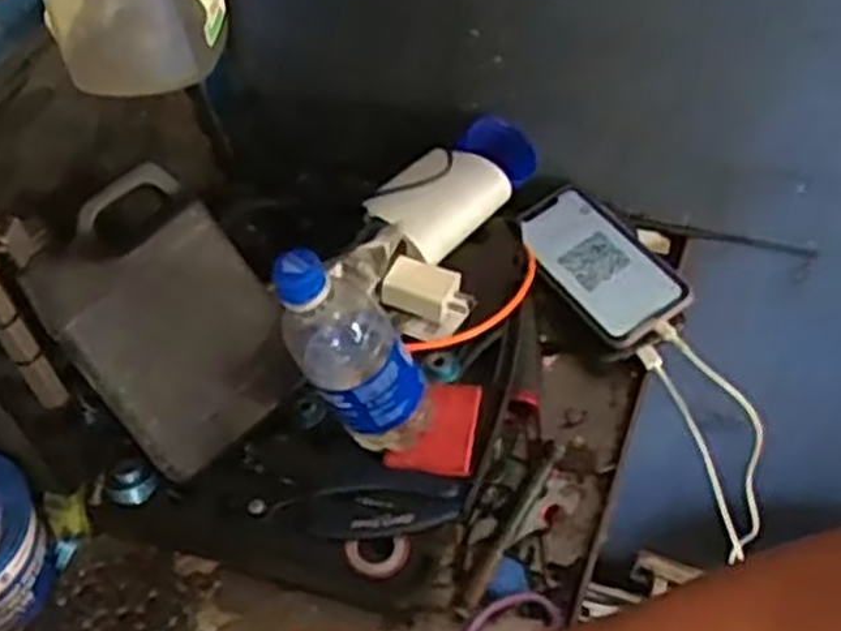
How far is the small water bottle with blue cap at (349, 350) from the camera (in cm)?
59.8
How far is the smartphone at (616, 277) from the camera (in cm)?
77.2
